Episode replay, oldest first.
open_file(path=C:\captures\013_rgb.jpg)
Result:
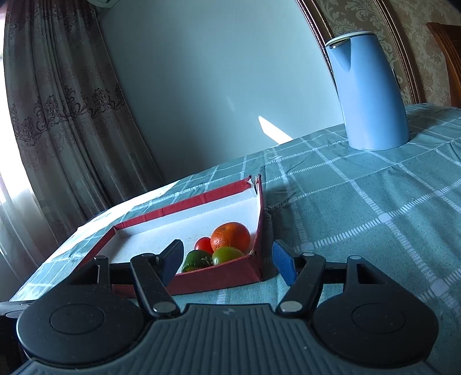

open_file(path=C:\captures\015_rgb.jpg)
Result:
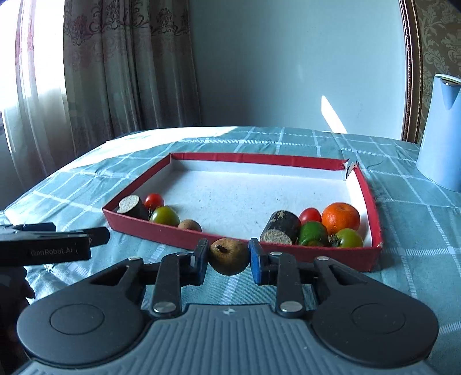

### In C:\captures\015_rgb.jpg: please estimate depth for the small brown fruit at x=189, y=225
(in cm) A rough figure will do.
22 centimeters

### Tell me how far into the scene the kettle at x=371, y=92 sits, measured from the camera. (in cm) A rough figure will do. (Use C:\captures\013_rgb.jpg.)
29 centimeters

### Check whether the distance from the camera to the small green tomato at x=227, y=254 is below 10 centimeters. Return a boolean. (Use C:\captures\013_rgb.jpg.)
False

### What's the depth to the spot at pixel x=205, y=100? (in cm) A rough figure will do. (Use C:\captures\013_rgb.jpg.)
109 centimeters

